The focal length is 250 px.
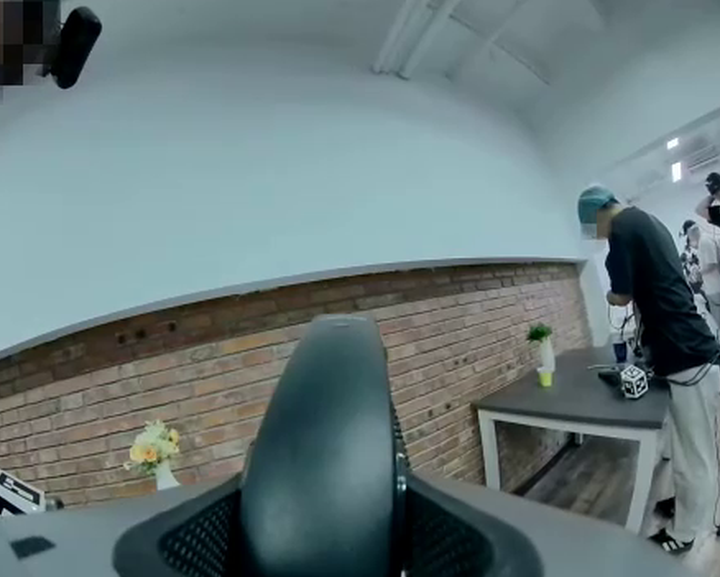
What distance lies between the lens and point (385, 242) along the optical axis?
96.7cm

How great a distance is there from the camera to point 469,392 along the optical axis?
42.46 inches

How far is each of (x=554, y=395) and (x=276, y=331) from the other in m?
1.152

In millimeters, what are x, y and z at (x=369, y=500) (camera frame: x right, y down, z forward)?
(5, 70, 64)

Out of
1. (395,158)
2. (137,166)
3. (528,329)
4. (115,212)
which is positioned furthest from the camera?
(528,329)

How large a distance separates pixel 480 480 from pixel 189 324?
1.492m

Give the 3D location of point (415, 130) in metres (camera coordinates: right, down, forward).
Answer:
(0.303, -0.848, 1.281)

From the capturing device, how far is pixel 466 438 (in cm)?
100.0

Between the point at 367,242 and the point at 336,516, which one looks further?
the point at 367,242

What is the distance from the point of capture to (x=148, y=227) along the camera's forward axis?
25.44 inches

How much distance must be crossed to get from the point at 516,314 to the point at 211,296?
1.548 metres

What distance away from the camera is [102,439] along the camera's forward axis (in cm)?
46.6

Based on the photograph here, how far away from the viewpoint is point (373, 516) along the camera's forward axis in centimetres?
6.1

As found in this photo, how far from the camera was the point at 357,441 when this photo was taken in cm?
8.0

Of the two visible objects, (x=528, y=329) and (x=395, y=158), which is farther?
(x=528, y=329)

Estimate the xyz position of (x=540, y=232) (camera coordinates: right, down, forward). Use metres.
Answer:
(1.174, -0.406, 1.509)

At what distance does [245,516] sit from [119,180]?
110.1cm

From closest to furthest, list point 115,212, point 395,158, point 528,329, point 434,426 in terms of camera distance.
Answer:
point 115,212 < point 434,426 < point 395,158 < point 528,329

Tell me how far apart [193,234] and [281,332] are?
446 mm

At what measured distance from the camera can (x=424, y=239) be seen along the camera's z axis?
1.053 m

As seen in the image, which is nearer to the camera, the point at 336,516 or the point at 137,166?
the point at 336,516

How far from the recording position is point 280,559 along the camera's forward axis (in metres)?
0.048

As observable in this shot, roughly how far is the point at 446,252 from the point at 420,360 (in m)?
0.478
